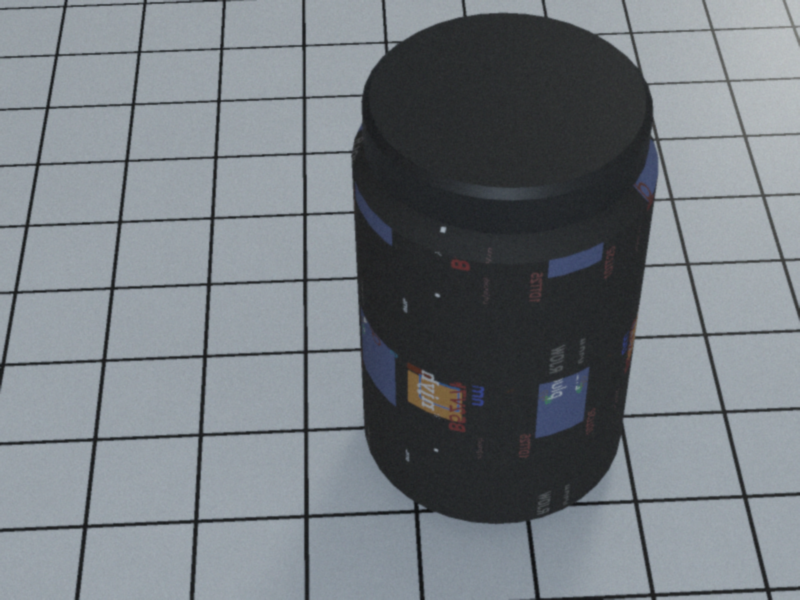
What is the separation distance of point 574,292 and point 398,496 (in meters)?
0.110

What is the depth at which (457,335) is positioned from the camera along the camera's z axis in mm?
397

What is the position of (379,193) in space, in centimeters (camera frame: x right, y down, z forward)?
(-0.5, -2.7, 38.9)

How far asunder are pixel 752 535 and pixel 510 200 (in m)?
0.151

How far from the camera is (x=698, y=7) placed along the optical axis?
0.636 meters

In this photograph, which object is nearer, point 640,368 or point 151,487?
point 151,487

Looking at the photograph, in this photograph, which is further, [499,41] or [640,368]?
[640,368]

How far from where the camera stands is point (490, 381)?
0.407 metres

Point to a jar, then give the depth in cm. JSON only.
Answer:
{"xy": [500, 261], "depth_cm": 37.5}

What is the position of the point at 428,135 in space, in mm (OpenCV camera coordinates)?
(7, -40, 378)

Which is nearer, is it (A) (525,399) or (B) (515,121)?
(B) (515,121)

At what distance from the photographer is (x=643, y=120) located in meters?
0.381

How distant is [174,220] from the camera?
1.812ft

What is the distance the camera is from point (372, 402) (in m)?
0.449

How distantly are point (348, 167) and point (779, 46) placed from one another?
18.3cm

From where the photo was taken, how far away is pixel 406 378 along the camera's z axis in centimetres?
42.1

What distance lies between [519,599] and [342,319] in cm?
12.2

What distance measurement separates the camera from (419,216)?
381 mm
